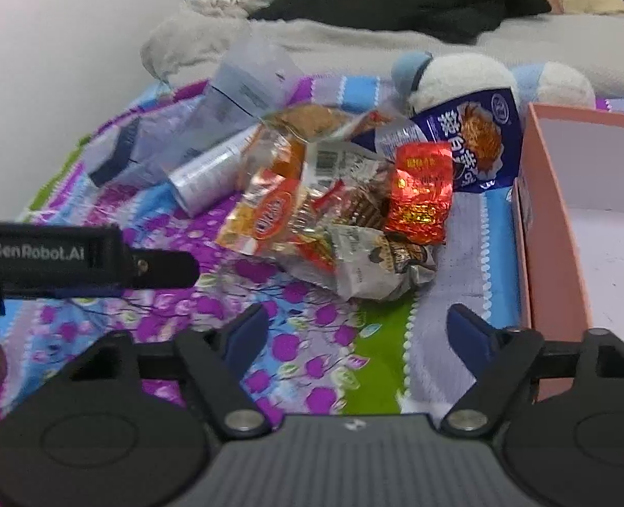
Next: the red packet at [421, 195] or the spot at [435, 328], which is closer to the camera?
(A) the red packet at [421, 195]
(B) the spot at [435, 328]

B

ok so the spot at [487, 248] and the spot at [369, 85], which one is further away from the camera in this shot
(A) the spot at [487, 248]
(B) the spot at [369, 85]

B

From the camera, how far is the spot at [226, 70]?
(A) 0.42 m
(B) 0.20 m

A

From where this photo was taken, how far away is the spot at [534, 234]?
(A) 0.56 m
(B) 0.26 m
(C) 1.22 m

B

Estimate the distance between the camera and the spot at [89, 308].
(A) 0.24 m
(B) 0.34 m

B

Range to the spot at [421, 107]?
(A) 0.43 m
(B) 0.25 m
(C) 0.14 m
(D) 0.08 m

A

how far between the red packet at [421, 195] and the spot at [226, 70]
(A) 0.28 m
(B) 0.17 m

A

